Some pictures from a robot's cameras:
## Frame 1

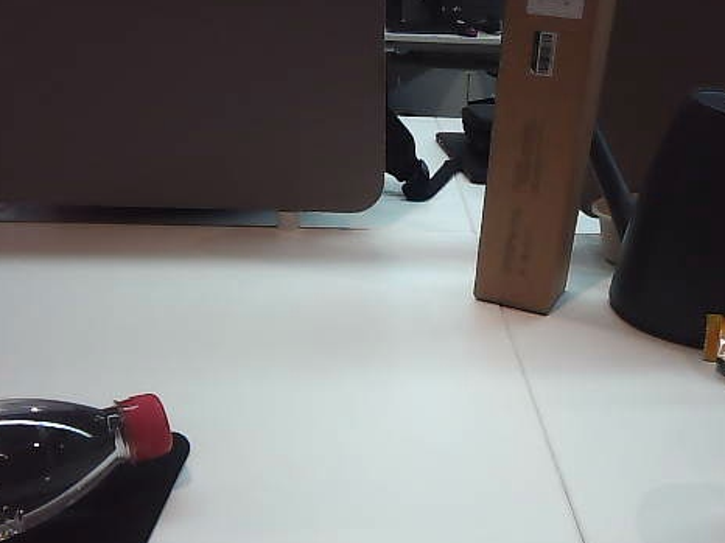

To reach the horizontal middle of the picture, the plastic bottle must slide right.
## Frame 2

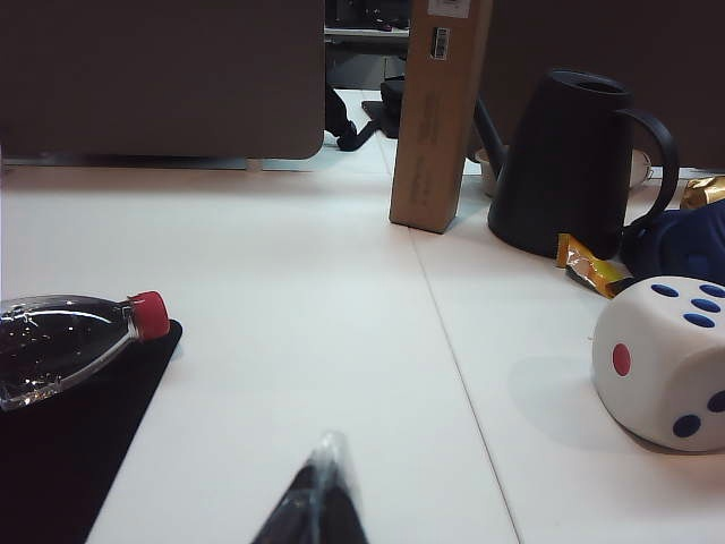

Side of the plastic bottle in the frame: left.
